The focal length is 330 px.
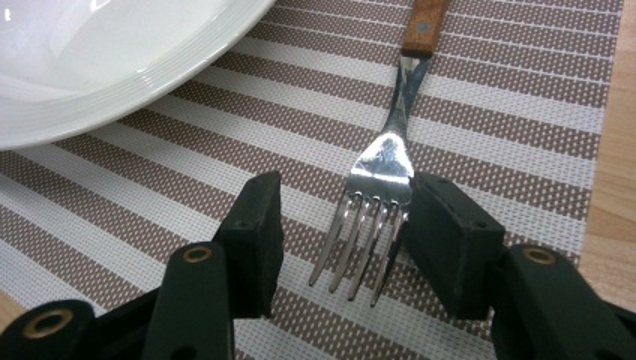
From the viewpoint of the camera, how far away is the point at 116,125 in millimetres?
157

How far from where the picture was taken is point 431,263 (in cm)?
8.1

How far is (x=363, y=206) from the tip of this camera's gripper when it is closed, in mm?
8

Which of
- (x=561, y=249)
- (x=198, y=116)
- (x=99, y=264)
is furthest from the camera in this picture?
(x=198, y=116)

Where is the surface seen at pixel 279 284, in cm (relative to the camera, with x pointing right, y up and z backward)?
(-1.3, -3.5, -11.0)

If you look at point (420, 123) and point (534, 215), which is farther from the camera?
point (420, 123)

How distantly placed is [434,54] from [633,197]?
3.39 inches

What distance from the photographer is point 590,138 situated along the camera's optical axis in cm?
11.3

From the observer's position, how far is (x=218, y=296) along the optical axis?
0.055 meters

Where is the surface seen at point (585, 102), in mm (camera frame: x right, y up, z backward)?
(98, 28, -118)

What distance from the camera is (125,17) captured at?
7.21 inches

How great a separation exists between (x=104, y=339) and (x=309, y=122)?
10.1 centimetres

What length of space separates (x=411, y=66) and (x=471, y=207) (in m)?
0.083

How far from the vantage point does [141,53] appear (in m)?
0.166

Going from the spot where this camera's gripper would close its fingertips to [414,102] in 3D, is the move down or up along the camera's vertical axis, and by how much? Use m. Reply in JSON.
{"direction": "up", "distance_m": 0.038}

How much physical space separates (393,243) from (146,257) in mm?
92

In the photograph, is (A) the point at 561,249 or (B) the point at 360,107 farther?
(B) the point at 360,107

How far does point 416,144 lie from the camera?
0.405ft

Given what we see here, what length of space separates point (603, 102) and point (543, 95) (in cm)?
1.9

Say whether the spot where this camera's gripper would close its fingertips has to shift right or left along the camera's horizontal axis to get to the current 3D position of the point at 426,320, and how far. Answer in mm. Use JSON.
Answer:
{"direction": "right", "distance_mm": 24}

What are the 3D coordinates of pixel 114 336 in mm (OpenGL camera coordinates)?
(-38, -30, -61)

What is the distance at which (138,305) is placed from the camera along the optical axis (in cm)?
6.5

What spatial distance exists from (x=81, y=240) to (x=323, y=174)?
0.102 m

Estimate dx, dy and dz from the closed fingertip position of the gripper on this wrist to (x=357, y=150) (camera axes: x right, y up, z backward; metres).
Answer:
(0.007, 0.018, -0.014)

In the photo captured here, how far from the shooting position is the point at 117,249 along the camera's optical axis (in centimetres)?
12.7

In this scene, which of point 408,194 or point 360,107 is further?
point 360,107

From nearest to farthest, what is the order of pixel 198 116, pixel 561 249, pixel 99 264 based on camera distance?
1. pixel 561 249
2. pixel 99 264
3. pixel 198 116
